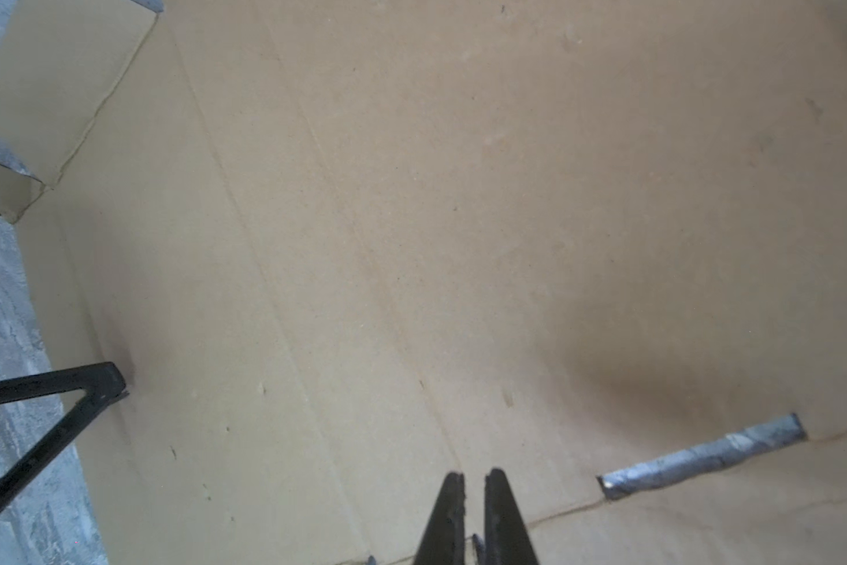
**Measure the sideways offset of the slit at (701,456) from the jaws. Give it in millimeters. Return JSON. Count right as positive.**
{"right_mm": 68}

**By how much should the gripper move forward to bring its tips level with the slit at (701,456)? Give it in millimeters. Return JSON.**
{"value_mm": 16}

